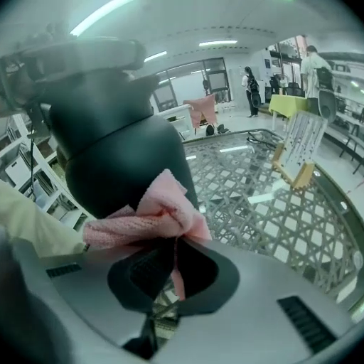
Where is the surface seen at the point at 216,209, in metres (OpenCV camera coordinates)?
(0.070, 0.056, 0.210)

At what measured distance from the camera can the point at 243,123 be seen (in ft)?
8.065

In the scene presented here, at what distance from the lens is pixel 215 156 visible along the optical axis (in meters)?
0.353

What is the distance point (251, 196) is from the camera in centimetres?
20.6

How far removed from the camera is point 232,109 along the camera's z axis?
4.082m

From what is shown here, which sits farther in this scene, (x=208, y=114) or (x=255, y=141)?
(x=208, y=114)

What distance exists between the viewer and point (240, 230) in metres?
0.165

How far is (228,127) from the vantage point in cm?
248.0

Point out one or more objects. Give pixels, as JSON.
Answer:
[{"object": "kettle", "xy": [118, 143]}, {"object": "cloth", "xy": [153, 214]}]

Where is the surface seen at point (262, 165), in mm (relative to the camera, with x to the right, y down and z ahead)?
(222, -45, 260)

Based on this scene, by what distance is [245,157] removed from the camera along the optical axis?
306 millimetres

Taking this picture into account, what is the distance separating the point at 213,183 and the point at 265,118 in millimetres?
3731

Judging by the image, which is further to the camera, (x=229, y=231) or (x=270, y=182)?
(x=270, y=182)

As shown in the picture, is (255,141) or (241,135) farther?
(241,135)

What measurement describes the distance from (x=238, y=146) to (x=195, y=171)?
0.645ft

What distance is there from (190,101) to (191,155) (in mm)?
1875

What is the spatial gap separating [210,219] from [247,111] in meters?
5.070

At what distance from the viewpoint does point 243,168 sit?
10.84 inches
